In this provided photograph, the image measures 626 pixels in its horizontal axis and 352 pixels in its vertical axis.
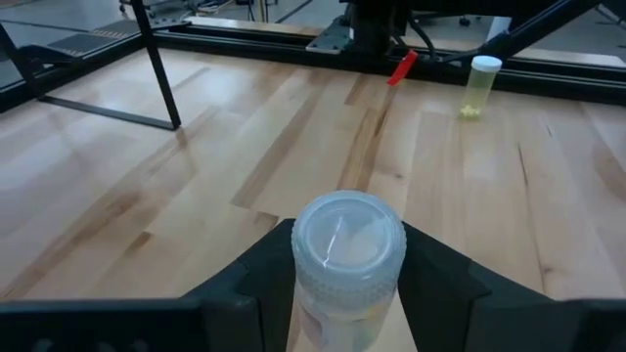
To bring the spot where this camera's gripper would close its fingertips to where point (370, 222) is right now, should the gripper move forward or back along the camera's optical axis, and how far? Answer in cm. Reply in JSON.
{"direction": "back", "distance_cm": 1.8}

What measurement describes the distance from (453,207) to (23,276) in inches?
11.61

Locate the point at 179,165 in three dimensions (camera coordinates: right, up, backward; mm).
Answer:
(-121, 12, -281)

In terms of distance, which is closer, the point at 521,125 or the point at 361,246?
the point at 361,246

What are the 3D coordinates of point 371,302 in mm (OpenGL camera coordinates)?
(15, -35, -88)

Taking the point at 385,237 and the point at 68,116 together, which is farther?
the point at 68,116

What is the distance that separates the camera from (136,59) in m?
0.475

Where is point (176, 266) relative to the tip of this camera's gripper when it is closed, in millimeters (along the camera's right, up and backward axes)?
(-100, -37, -94)

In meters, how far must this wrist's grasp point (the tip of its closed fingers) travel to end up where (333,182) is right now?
0.154

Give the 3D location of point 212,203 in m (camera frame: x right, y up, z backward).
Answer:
(-0.080, -0.019, -0.246)

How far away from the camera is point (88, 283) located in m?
0.194

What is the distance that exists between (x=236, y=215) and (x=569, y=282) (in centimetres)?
22.3

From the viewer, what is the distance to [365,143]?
30.6cm

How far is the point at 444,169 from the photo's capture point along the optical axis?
0.276 meters

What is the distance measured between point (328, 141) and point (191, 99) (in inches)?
7.25

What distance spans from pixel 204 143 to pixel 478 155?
0.849 ft

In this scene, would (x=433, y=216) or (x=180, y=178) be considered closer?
(x=433, y=216)

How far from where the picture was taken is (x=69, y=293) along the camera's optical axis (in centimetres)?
18.9

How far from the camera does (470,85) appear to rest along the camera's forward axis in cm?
32.1

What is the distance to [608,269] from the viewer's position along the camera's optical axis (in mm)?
199

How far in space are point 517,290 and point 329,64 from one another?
41.7 cm

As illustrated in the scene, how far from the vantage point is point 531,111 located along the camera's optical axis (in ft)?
1.147

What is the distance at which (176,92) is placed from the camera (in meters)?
0.391

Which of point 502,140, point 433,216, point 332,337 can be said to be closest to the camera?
point 332,337

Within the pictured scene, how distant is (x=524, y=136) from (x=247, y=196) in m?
0.275

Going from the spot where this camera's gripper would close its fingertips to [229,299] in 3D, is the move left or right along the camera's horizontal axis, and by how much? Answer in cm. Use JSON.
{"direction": "left", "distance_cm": 2.6}

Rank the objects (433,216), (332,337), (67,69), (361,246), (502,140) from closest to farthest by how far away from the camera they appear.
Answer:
1. (361,246)
2. (332,337)
3. (433,216)
4. (502,140)
5. (67,69)
